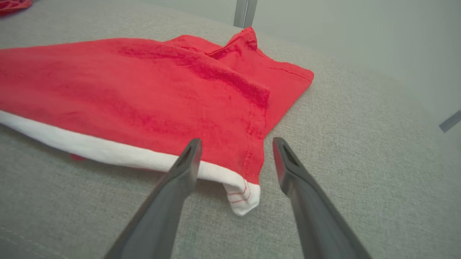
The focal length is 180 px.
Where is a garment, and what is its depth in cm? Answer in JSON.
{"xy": [144, 90], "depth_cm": 17.3}
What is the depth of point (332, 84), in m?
0.280
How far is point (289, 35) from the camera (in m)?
0.684
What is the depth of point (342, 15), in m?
0.591
